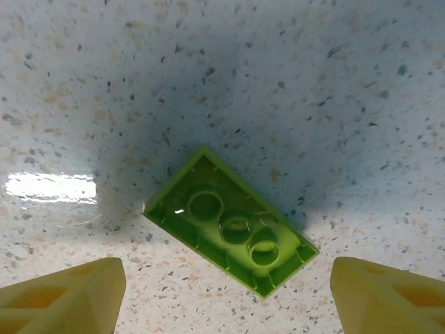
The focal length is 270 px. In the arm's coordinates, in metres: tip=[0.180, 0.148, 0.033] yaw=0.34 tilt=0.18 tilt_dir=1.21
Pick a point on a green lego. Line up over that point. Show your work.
Green lego: at (232, 226)
Going straight down, the gripper lands at: (223, 249)
Error right in the picture: about 0.004 m
Error up in the picture: about 0.009 m
Picture right, in the arm's axes = (cos(yaw), sin(yaw)) = (cos(0.34), sin(0.34)) = (0.943, 0.333)
Picture up, in the arm's axes = (-sin(yaw), cos(yaw)) = (-0.333, 0.943)
Move = error right * picture right + error up * picture up = 0.004 * (0.943, 0.333) + 0.009 * (-0.333, 0.943) = (0.001, 0.010) m
Goal = tip + move = (0.180, 0.148) + (0.001, 0.010) = (0.181, 0.158) m
Length of the move = sqrt(0.001^2 + 0.010^2) = 0.010 m
Lined up to begin with (within 0.02 m)? 0.010 < 0.02, so yes
